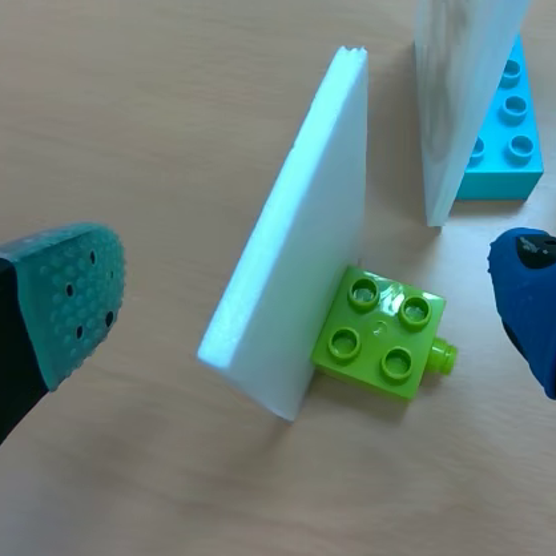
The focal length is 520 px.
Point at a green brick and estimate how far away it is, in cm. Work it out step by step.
Pixel: (378, 343)
Edge pixels: (373, 388), (407, 285)
Span in pixels = √((407 - 373)² + (388 - 285)²) = 108 px
Real span ≈ 3.2 cm
Distance from the camera = focal length × real span / span in pixels = 520 × 3.2 / 108 = 15.4 cm
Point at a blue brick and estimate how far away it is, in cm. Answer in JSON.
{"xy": [504, 164], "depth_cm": 17.4}
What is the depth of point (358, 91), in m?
0.101
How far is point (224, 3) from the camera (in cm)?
23.7
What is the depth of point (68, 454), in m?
0.165
